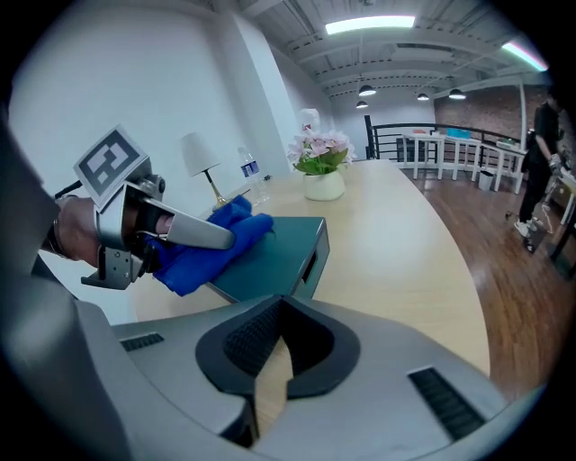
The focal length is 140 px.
Is it the spot at column 279, row 162 or the cloth that's closer to the camera? Answer in a sentence.
Answer:
The spot at column 279, row 162 and the cloth differ in depth, and the closer of them is the cloth.
Compute the depth of the spot at column 241, row 135 in camera coordinates. Answer in a sentence.
Answer:
The estimated depth of the spot at column 241, row 135 from the camera is 1.001 metres.
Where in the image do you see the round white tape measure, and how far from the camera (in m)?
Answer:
I can't find the round white tape measure in this picture.
